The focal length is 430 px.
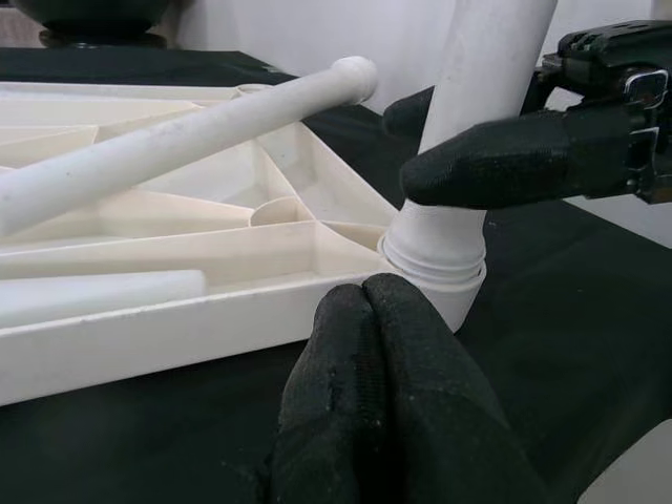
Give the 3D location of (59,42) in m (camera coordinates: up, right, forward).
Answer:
(0.420, -0.558, 0.840)

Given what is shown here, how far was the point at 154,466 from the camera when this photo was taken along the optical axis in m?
0.153

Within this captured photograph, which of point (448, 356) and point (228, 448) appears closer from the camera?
point (448, 356)

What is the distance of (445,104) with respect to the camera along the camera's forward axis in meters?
0.155

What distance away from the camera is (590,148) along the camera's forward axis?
0.118 meters

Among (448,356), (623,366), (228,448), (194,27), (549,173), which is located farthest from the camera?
(194,27)

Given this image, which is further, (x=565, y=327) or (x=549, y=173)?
(x=565, y=327)

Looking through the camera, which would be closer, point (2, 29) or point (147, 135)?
point (147, 135)

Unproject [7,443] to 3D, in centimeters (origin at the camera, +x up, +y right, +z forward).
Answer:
(-6.8, -11.9, 15.2)

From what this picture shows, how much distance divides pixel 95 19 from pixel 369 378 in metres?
1.025

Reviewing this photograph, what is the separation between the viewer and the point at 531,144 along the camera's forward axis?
0.117 m

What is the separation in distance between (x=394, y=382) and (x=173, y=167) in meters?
0.201

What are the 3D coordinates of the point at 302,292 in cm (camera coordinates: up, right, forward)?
(-1.7, -1.6, 18.6)

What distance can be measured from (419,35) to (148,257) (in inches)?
19.18

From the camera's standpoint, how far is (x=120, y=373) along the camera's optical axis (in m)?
0.174

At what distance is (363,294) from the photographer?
3.54 inches

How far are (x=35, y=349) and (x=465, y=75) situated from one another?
184 millimetres

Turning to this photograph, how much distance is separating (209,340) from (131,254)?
0.182 ft

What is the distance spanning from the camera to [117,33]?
86.3cm

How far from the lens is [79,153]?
0.198 meters

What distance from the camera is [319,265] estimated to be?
233 millimetres

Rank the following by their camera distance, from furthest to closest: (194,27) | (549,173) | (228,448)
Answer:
(194,27)
(228,448)
(549,173)
